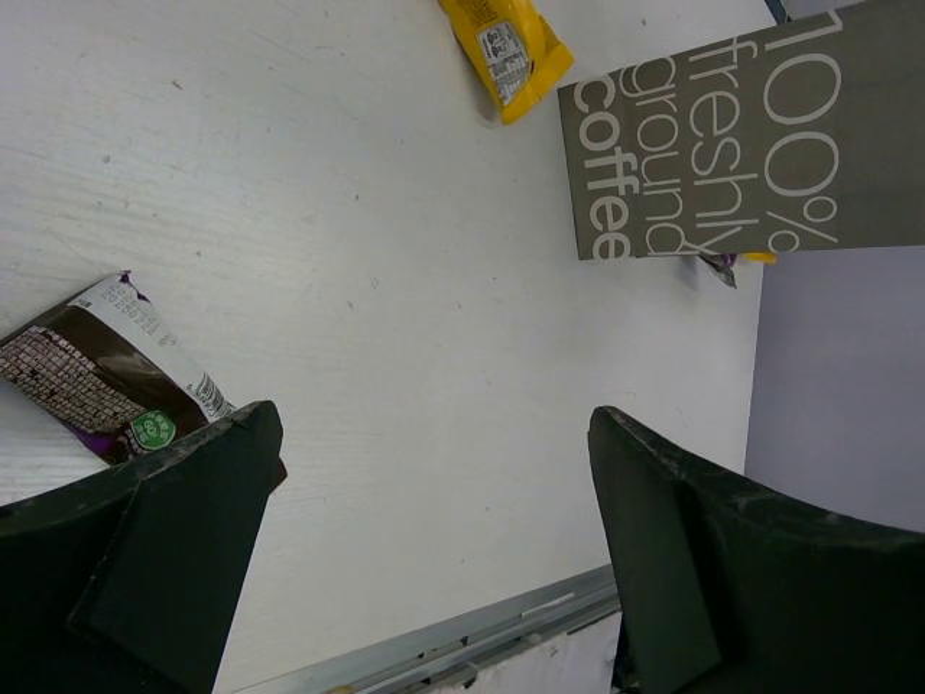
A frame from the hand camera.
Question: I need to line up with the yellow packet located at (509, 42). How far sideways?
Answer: right: 4 cm

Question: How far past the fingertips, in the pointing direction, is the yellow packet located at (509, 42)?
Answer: 26 cm

